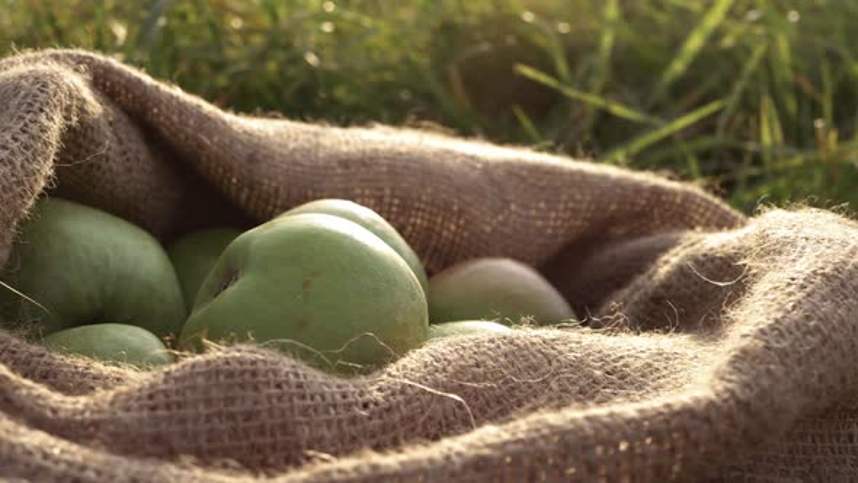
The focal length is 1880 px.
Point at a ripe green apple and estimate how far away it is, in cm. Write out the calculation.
Position in the image: (311, 296)
Endpoints: (201, 287), (425, 304)
Size in the image = √((425 - 201)² + (304 - 287)²) = 225 px
Actual size ≈ 7.1 cm
Distance from the camera = focal length · actual size / size in the image = 1880 · 7.1 / 225 = 59.3 cm
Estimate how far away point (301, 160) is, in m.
0.706
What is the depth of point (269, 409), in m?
0.544
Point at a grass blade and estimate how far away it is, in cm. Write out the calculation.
Position in the image: (586, 96)
Endpoints: (515, 69), (658, 124)
Size in the image = √((658 - 515)² + (124 - 69)²) = 153 px
Actual size ≈ 7.3 cm
Distance from the camera = focal length · actual size / size in the image = 1880 · 7.3 / 153 = 89.7 cm
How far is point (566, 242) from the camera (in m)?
0.765
